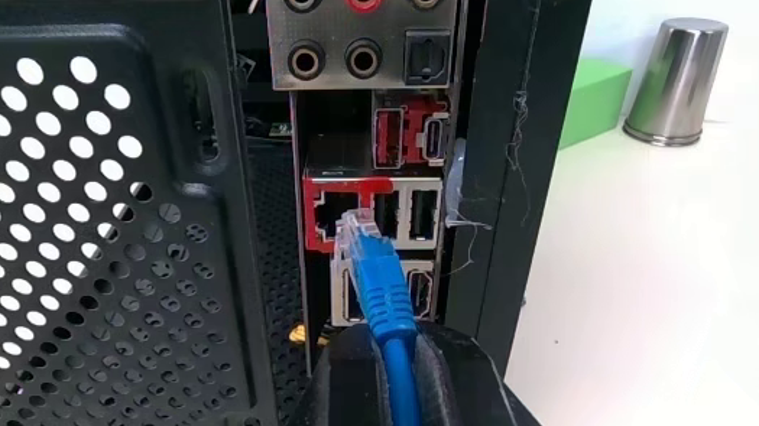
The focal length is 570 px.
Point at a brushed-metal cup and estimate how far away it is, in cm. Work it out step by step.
Location: (672, 83)
Edge pixels: (644, 72), (710, 89)
Apparent size = √((710 − 644)² + (89 − 72)²) = 68 px
Real size ≈ 5.0 cm
Distance from the camera = focal length × real size / apparent size = 570 × 5.0 / 68 = 41.9 cm
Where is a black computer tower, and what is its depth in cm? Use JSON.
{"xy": [67, 205], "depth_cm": 13.3}
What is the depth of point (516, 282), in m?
0.147
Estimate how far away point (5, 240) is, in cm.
13.9
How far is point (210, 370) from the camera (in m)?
0.166
